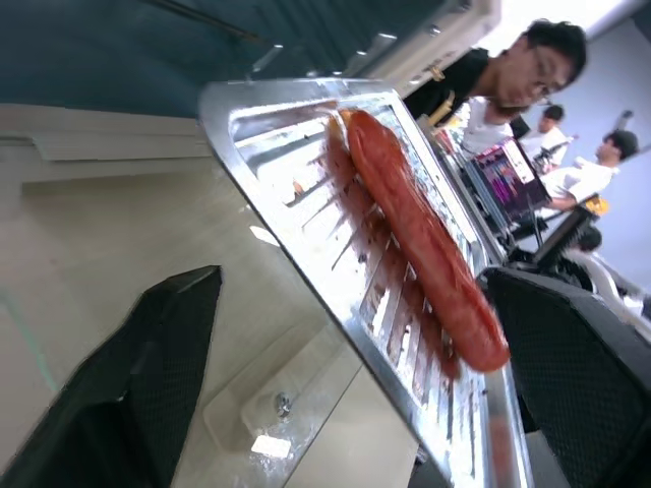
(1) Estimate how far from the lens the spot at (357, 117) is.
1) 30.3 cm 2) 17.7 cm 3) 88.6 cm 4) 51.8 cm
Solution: 2
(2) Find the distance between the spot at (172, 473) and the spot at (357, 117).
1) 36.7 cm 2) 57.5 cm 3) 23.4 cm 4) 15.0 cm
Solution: 4
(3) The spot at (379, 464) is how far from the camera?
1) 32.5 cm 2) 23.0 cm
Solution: 2
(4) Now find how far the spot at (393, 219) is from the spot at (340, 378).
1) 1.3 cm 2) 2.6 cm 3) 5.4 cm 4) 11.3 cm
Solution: 4
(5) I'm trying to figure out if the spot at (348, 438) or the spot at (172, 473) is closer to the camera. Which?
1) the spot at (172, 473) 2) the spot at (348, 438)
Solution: 1
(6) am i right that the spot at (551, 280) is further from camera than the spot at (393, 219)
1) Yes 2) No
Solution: 2
